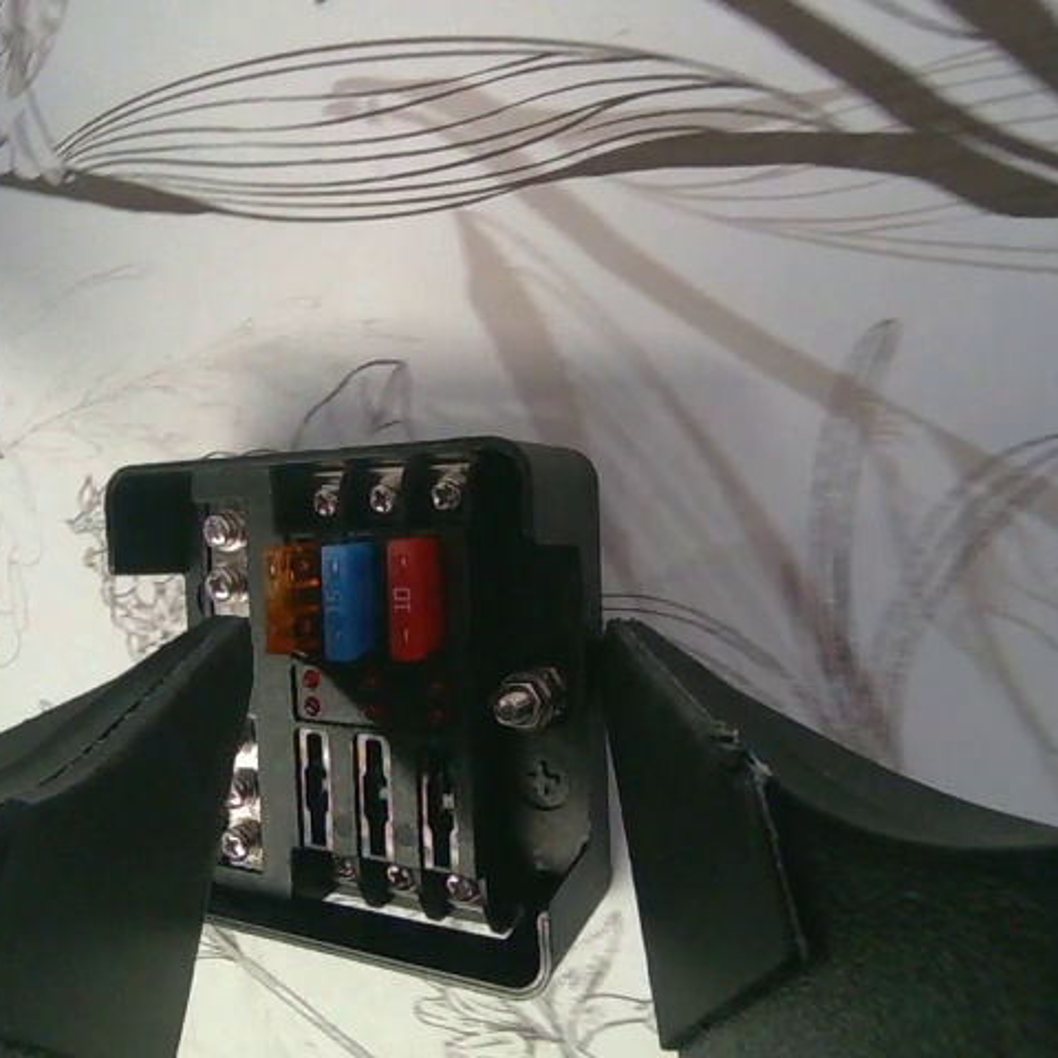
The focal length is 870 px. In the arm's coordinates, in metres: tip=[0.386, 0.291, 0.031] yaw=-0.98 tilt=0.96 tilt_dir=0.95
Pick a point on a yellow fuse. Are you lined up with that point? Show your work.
Yellow fuse: at (292, 563)
Spot straight below the gripper: (401, 638)
Gap right in the picture ≈ -0.017 m
Gap up in the picture ≈ 0.013 m
Picture right, in the arm's axes = (cos(yaw), sin(yaw)) = (cos(-0.98), sin(-0.98)) = (0.557, -0.830)
Picture up, in the arm's axes = (-sin(yaw), cos(yaw)) = (0.830, 0.557)
Move = gap right · picture right + gap up · picture up = -0.017 · (0.557, -0.830) + 0.013 · (0.830, 0.557) = (0.001, 0.021) m
Target = tip + move = (0.386, 0.291) + (0.001, 0.021) = (0.387, 0.312) m
Distance to move = √(0.001² + 0.021²) = 0.021 m
Lined up (within 0.02 m)? 0.021 ≥ 0.02, so no
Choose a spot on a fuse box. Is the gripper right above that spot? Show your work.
Fuse box: at (419, 792)
Spot straight below the gripper: (401, 638)
Gap right in the picture ≈ 0.006 m
Gap up in the picture ≈ -0.025 m
Picture right, in the arm's axes = (cos(yaw), sin(yaw)) = (cos(-0.98), sin(-0.98)) = (0.557, -0.830)
Picture up, in the arm's axes = (-sin(yaw), cos(yaw)) = (0.830, 0.557)
Move = gap right · picture right + gap up · picture up = 0.006 · (0.557, -0.830) + (-0.025) · (0.830, 0.557) = (-0.017, -0.019) m
Target = tip + move = (0.386, 0.291) + (-0.017, -0.019) = (0.369, 0.272) m
Distance to move = √((-0.017)² + (-0.019)²) = 0.025 m
Lined up (within 0.02 m)? 0.025 ≥ 0.02, so no
